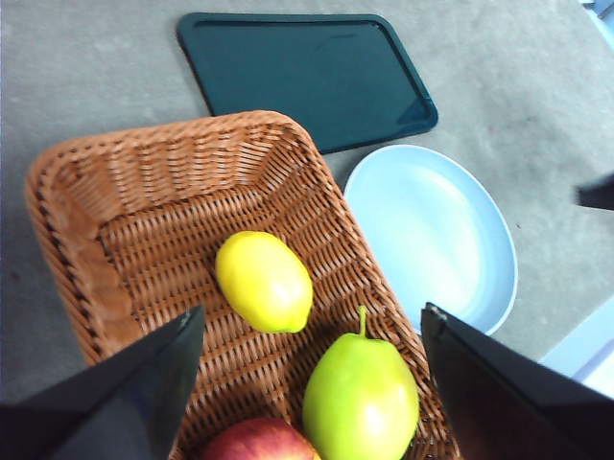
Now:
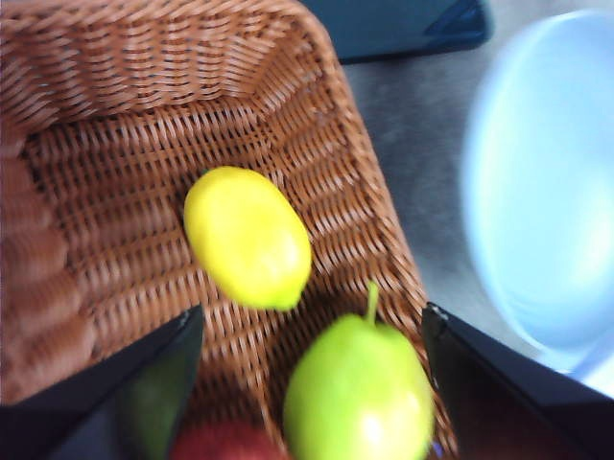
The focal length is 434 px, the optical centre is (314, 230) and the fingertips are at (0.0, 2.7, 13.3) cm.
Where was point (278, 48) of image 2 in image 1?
[274, 147]
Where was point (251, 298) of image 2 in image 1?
[269, 324]
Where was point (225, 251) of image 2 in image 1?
[249, 289]
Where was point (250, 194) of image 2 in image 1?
[264, 246]
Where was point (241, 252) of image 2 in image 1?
[260, 288]
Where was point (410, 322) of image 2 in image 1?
[394, 335]
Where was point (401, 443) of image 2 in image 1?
[396, 423]
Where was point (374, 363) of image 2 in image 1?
[369, 362]
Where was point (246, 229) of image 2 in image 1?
[263, 271]
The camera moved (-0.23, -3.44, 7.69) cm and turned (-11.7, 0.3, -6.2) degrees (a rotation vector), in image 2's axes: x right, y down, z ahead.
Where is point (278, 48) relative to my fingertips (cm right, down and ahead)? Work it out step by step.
Match in image 1: (274, 147)
Lens distortion: small
Without the rotation = (274, 147) rotated by (11.7, -0.3, 6.2) degrees = (284, 46)
Parallax in x = 284 - 278 = 6 px, too small to triangulate
Depth ≈ 25.3 cm
Right of the camera = (x - centre x) × depth / focal length = (278 - 314) × 25.3 / 434 = -2.1 cm
Down from the camera = (y - centre y) × depth / focal length = (48 - 230) × 25.3 / 434 = -10.6 cm
From the fingertips = (right, down, depth) - fingertips = (-2.1, -10.6, 25.3) - (0.0, 2.7, 13.3) = (-2.1, -13.3, 12.0) cm
Between the fingers? no
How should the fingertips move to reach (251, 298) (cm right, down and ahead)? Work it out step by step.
Match in image 1: (269, 324)
Lens distortion: small
Without the rotation = (269, 324) rotated by (11.7, -0.3, 6.2) degrees = (263, 229)
Parallax in y = 229 - 298 = -69 px
Pixels from centre = 229 - 230 = -1 px
Depth = (focal length × move down - pixels from centre × move ahead) / parallax = (434 × (-3.44) - (-1) × 7.69) / (-69) = (-1492.96 - (-7.69)) / (-69) = -1485.27 / (-69) = 21.5 cm
Right of the camera = (x - centre x) × depth / focal length = (251 - 314) × 21.5 / 434 = -3.1 cm
Down from the camera = (y - centre y) × depth / focal length = (298 - 230) × 21.5 / 434 = 3.4 cm
From the fingertips = (right, down, depth) - fingertips = (-3.1, 3.4, 21.5) - (0.0, 2.7, 13.3) = (-3.1, 0.7, 8.2) cm
Between the fingers? no
